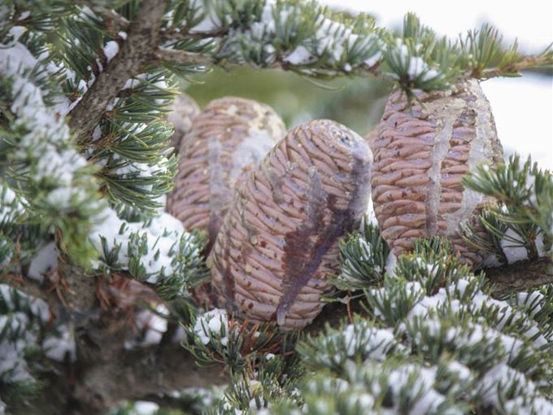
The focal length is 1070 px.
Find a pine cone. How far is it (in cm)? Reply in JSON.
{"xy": [291, 224], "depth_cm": 44.5}
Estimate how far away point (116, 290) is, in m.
0.513
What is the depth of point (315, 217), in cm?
44.2
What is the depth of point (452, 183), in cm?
43.5
